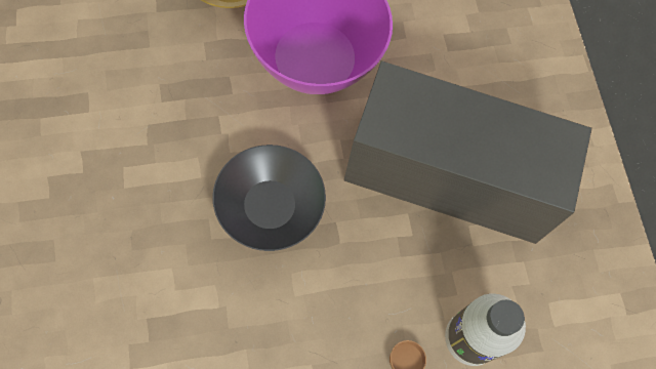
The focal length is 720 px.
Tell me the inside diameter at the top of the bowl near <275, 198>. about 0.11 m
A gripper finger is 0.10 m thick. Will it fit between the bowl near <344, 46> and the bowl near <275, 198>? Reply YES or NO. NO
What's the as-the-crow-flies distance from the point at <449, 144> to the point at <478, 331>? about 0.18 m
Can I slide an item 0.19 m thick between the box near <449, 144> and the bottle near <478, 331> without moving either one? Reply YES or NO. NO
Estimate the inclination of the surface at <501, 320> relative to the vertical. about 90°
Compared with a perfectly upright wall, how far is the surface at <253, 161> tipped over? about 50°
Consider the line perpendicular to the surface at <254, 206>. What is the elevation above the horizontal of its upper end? about 90°
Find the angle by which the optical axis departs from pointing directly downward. about 21°
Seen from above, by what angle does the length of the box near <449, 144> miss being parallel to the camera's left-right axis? about 18°
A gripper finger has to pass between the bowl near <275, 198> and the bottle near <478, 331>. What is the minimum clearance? about 0.17 m
